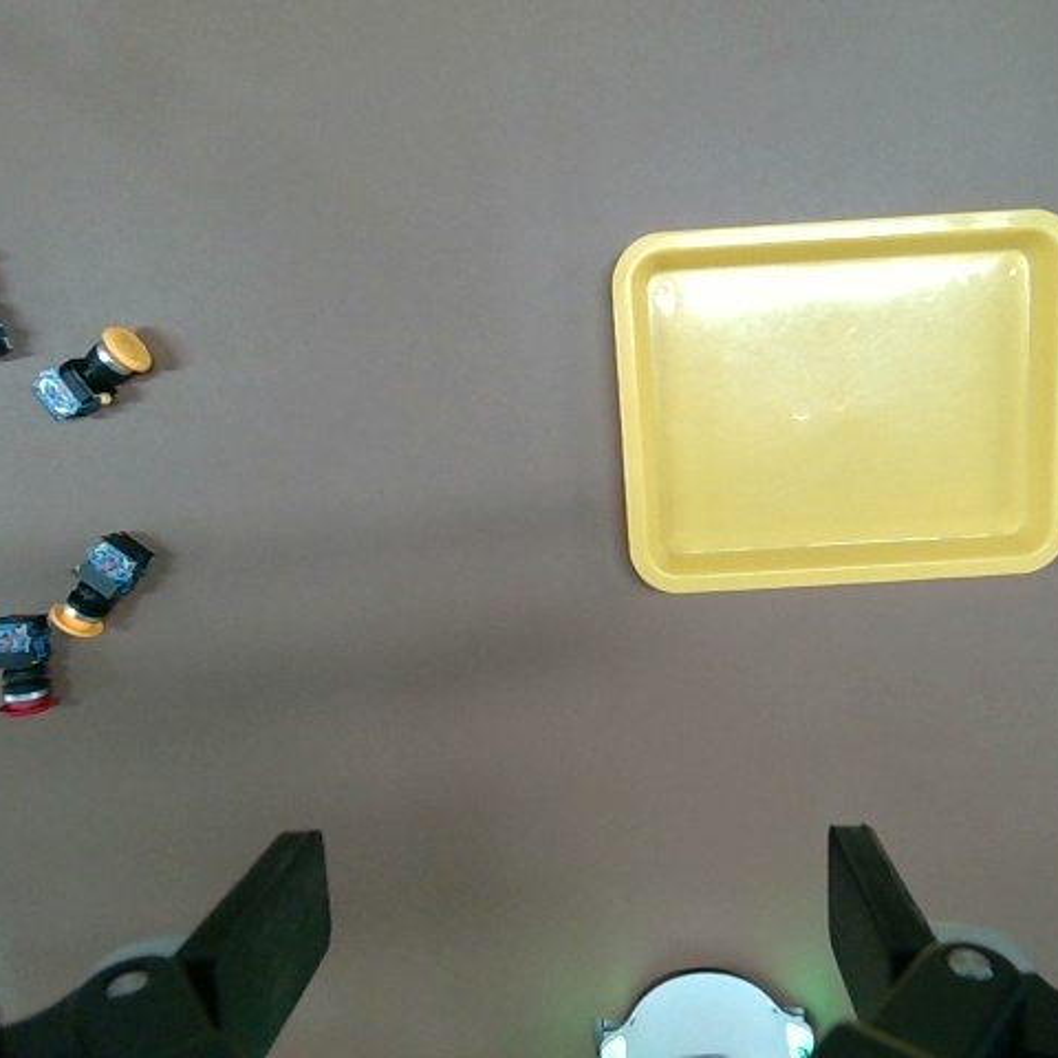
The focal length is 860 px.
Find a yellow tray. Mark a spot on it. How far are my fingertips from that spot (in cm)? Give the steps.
Where the fingertips would meet: pixel (579, 843), depth ≈ 16.4 cm
Yellow tray: pixel (845, 400), depth ≈ 64.8 cm
Forward = object depth − fingertip depth = 64.8 − 16.4 = 48.4 cm
Right of the fingertips ≈ 17.0 cm
Down from the fingertips ≈ -16.0 cm
Total distance = √(forward² + right² + down²) = √(48.4² + 17.0² + (-16.0)²) = 53.7 cm
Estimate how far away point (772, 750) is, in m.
0.70
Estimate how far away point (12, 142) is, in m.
0.62
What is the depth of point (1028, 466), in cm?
65.1
